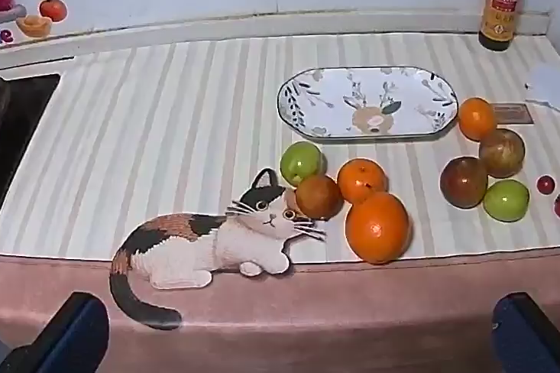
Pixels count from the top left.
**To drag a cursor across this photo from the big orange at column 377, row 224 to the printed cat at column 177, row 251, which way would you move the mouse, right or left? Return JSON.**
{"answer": "left"}

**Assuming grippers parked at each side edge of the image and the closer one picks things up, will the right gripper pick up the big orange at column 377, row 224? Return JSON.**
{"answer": "yes"}

